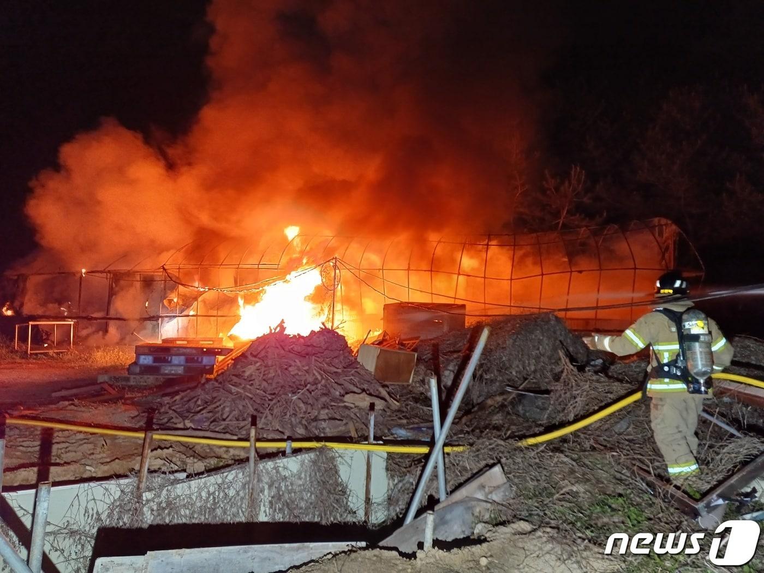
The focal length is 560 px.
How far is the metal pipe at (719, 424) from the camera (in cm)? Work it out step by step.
Endpoints: (700, 412), (742, 436)
Real span ≈ 43.7 cm
Span in the image = sqrt((742 - 700)^2 + (436 - 412)^2) = 48 px
Distance from the camera = focal length * real span / span in the image = 560 * 43.7 / 48 = 509.8 cm
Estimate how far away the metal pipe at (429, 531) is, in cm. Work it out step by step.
Endpoints: (430, 510), (427, 550)
Real span ≈ 27.3 cm
Span in the image = sqrt((430 - 427)^2 + (550 - 510)^2) = 40 px
Distance from the camera = focal length * real span / span in the image = 560 * 27.3 / 40 = 382.2 cm
